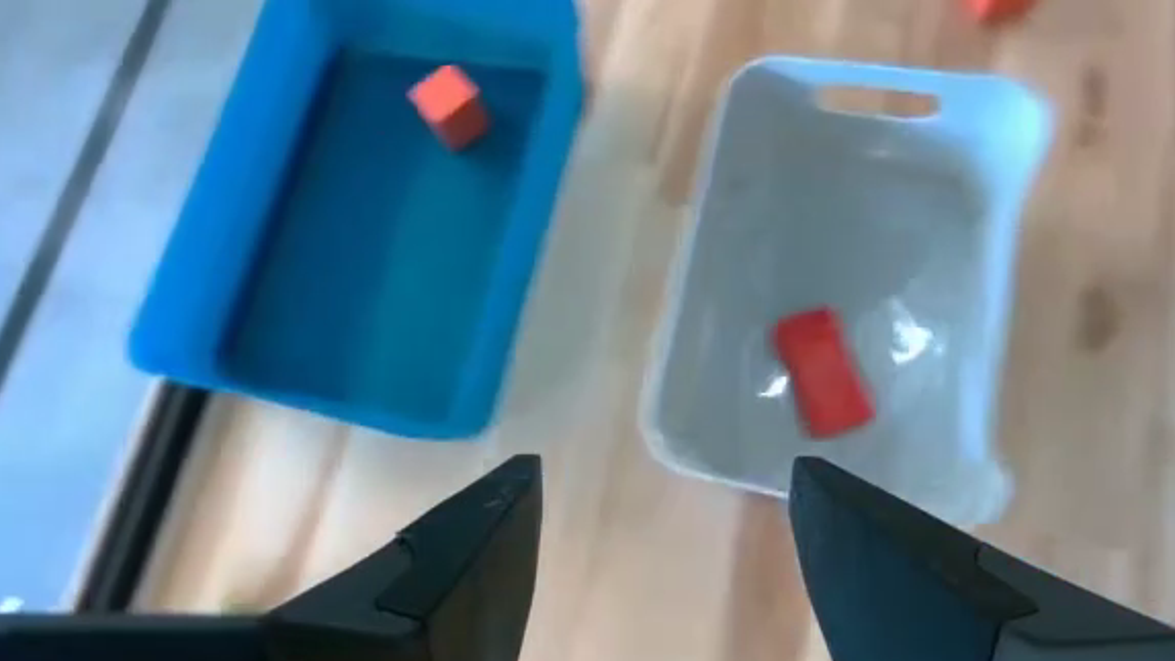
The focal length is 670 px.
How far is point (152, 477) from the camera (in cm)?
37.4
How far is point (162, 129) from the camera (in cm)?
155.6
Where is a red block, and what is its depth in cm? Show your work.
Position in the image: (834, 402)
Endpoints: (797, 313), (846, 430)
Apparent size = √((846 − 797)² + (430 − 313)²) = 127 px
Physical size ≈ 6.3 cm
Depth = focal length × physical size / apparent size = 670 × 6.3 / 127 = 33.2 cm
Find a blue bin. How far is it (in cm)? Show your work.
Position in the image: (338, 287)
Endpoints: (211, 143), (541, 240)
Apparent size = √((541 − 211)² + (240 − 143)²) = 344 px
Physical size ≈ 18.5 cm
Depth = focal length × physical size / apparent size = 670 × 18.5 / 344 = 36.0 cm
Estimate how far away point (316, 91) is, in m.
0.42
